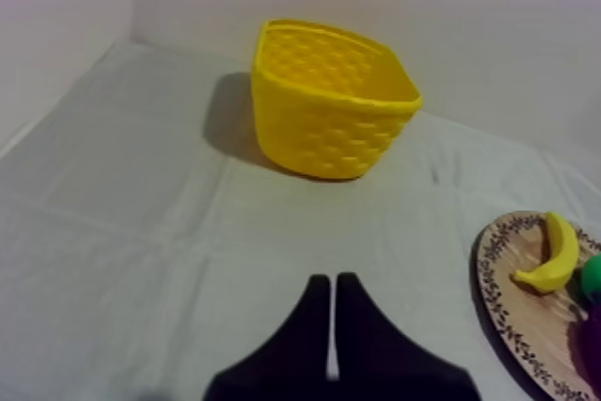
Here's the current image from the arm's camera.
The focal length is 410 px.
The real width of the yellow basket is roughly 0.169 m.
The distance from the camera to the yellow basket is 0.388 m.
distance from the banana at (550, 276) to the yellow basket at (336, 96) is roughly 0.302 m
